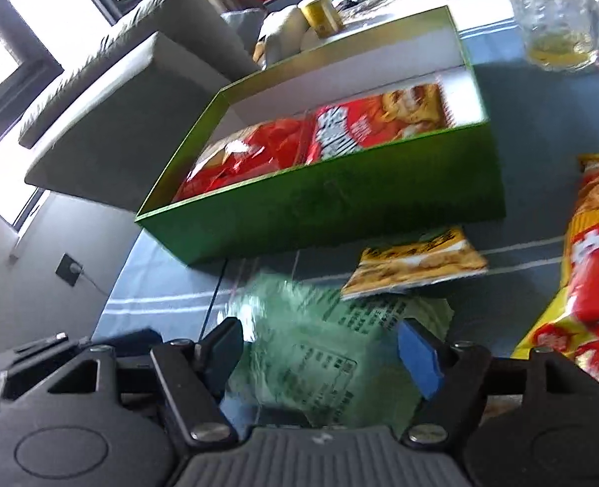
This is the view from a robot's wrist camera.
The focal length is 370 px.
Checking the spot at (556, 332) against the spot at (141, 466), the farther from the camera turns out to be the spot at (556, 332).
A string stretched from the spot at (141, 466) to the spot at (324, 243) would measure 8.5 inches.
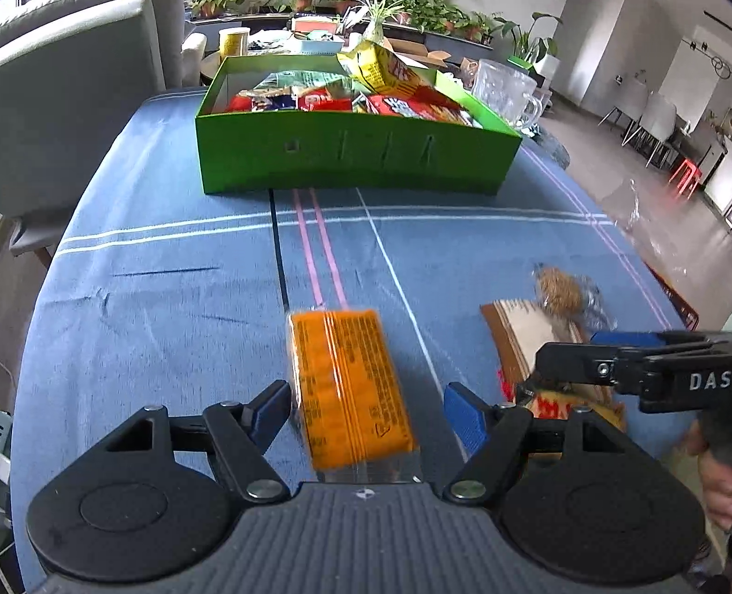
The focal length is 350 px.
Checking the spot at (304, 126) against the spot at (377, 464), the farther from the camera turns out to be the spot at (304, 126).
A string stretched from the spot at (166, 344) to the spot at (354, 28) would measure 55.8 inches.
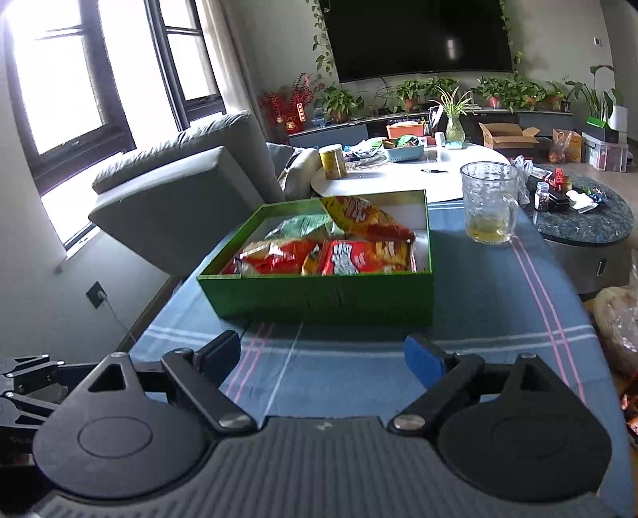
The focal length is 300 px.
Checking the spot at (475, 468) against the spot at (382, 236), the farther from the camera turns out to be the spot at (382, 236).
A string stretched from the spot at (475, 468) to the spot at (382, 236) would measure 12.8 inches.
